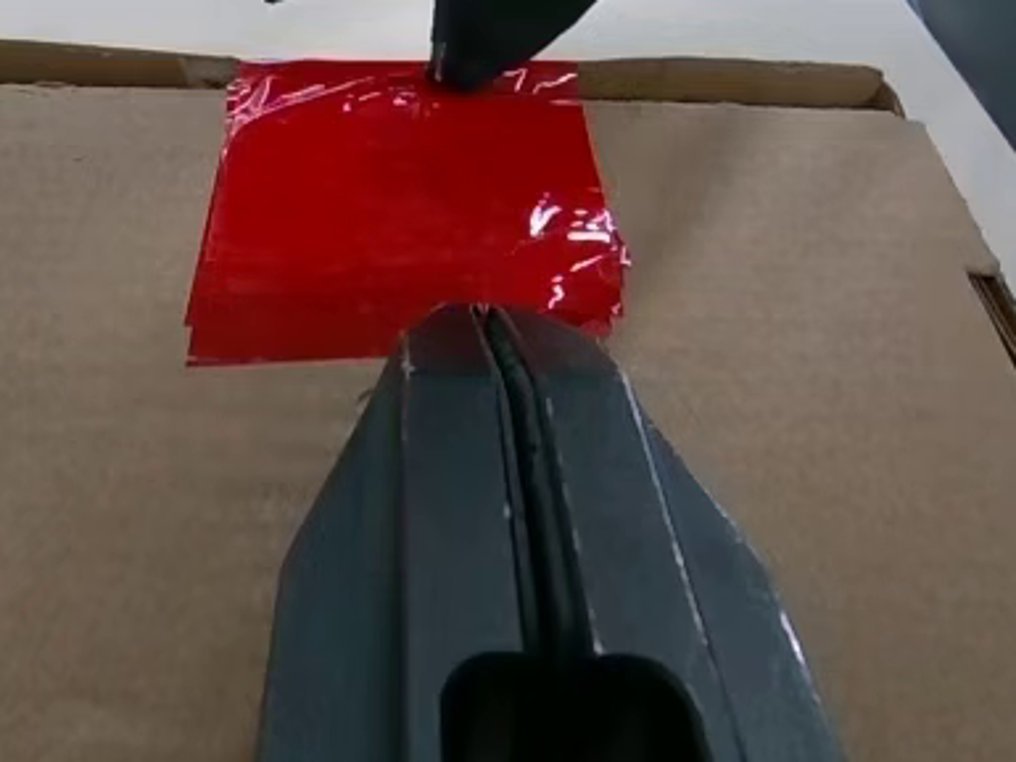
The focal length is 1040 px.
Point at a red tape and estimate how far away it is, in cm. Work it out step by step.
Location: (376, 199)
Endpoints: (209, 212), (608, 212)
Size in pixels = 608 - 209 = 399 px
True size ≈ 4.4 cm
Depth = focal length × true size / size in pixels = 1040 × 4.4 / 399 = 11.5 cm
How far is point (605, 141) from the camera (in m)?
0.132
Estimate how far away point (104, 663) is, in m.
0.085
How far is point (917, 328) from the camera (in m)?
0.113
